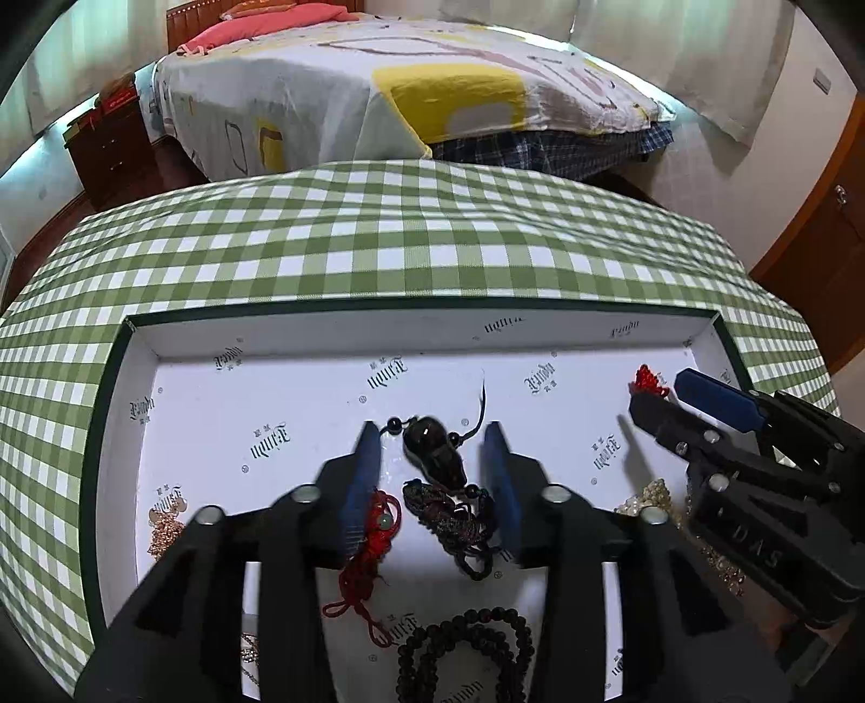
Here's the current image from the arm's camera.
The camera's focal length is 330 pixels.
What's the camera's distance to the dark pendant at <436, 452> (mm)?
119mm

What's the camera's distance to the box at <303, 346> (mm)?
139mm

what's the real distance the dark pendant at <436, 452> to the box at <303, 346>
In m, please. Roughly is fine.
0.07m

